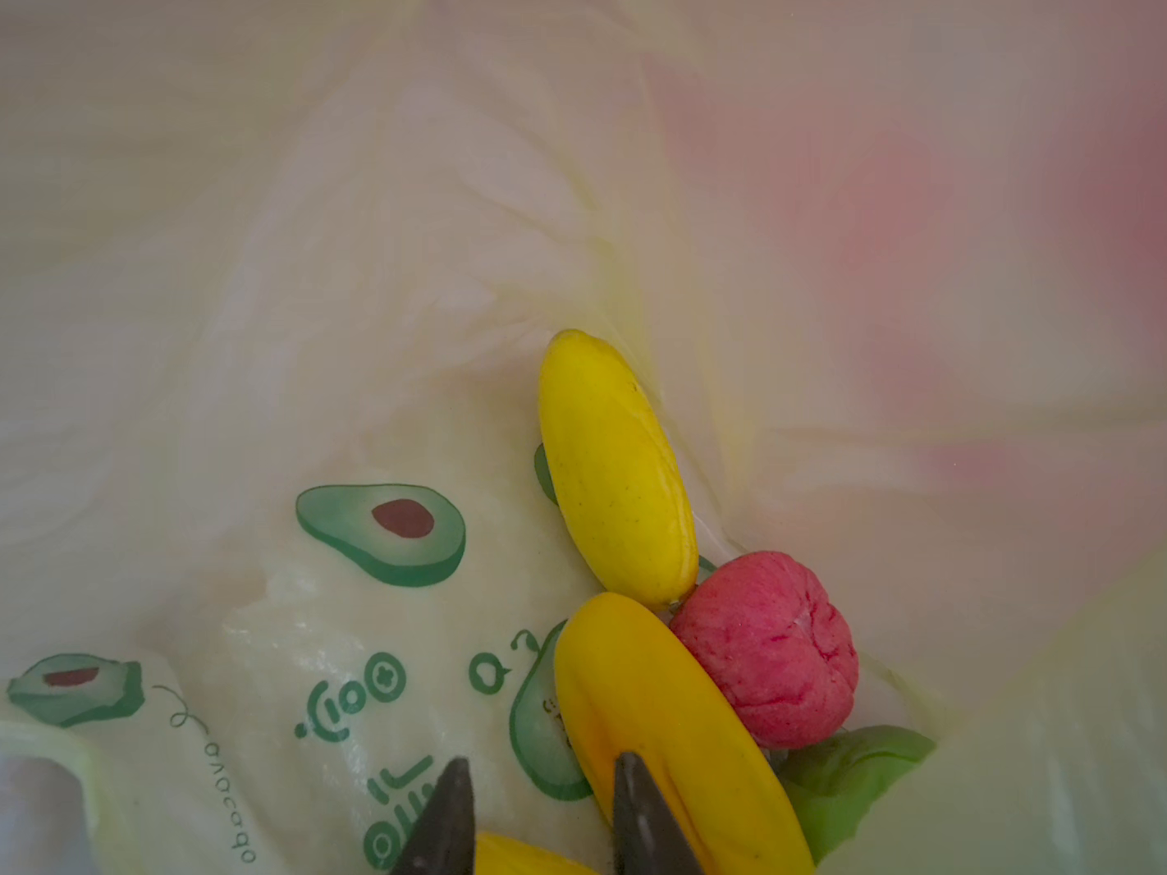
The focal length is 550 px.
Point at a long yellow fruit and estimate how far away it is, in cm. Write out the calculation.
Pixel: (607, 446)
Edges: (554, 487), (671, 451)
Size in the image = √((671 − 554)² + (487 − 451)²) = 122 px
Actual size ≈ 5.1 cm
Distance from the camera = focal length × actual size / size in the image = 550 × 5.1 / 122 = 23.0 cm
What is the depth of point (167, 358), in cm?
22.1
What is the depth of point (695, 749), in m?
0.177
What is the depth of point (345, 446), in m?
0.234
